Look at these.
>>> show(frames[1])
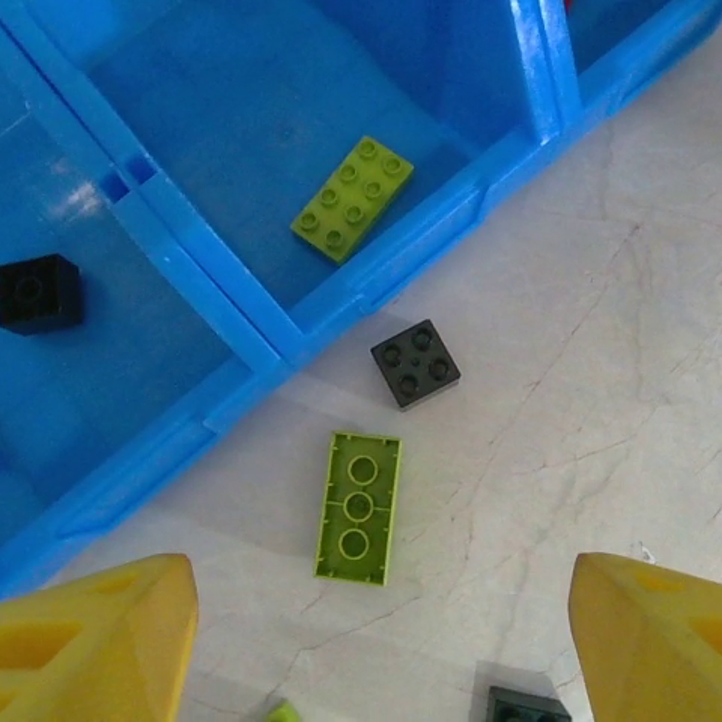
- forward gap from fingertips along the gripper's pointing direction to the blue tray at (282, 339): 14.5 centimetres.
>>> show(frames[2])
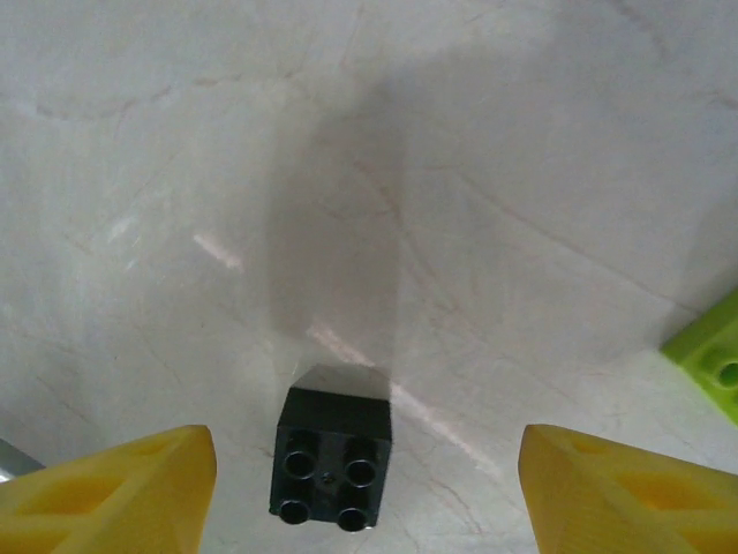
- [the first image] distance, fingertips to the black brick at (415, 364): 18.3 centimetres.
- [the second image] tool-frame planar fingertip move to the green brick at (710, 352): Right 9.4 centimetres and up 0.1 centimetres.
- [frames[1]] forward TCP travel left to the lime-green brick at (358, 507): 13.8 centimetres.
